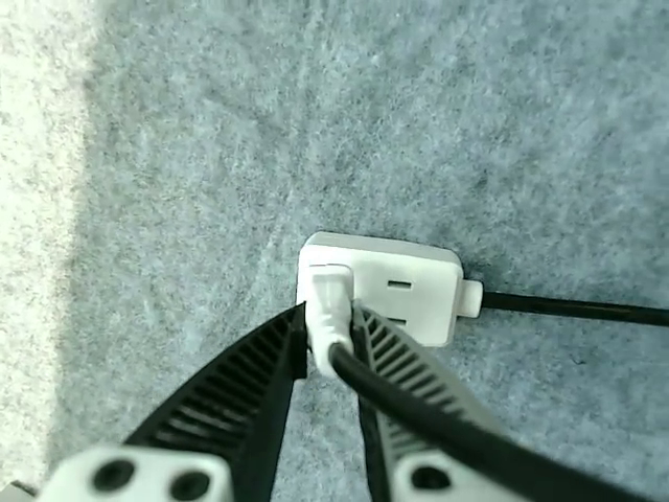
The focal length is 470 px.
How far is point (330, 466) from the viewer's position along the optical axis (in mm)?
216

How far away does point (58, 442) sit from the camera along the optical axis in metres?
0.237

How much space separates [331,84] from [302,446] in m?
0.155

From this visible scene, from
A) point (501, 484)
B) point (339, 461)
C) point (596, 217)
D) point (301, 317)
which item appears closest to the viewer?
point (501, 484)

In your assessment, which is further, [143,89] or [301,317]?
[143,89]

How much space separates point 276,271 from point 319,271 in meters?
0.058

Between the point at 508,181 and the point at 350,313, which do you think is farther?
the point at 508,181

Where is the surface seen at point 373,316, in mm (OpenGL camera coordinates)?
(11, -17, -126)

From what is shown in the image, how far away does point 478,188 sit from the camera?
176mm

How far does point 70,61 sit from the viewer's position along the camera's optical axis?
0.185 meters

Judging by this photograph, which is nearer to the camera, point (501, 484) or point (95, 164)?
point (501, 484)

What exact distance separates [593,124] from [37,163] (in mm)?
218

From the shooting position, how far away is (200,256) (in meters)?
0.200

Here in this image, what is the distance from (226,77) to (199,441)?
138 mm

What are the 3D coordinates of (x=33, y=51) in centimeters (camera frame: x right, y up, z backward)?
(-11.9, 7.9, -18.6)

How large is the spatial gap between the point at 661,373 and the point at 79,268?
243 millimetres

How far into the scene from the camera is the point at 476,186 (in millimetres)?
176

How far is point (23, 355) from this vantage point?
226 millimetres

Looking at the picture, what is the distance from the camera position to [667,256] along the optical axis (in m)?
0.174

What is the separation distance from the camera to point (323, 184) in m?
0.184

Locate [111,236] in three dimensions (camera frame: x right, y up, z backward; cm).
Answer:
(-9.5, 0.7, -20.3)

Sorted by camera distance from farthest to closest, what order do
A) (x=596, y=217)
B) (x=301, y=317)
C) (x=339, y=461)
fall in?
(x=339, y=461) → (x=596, y=217) → (x=301, y=317)
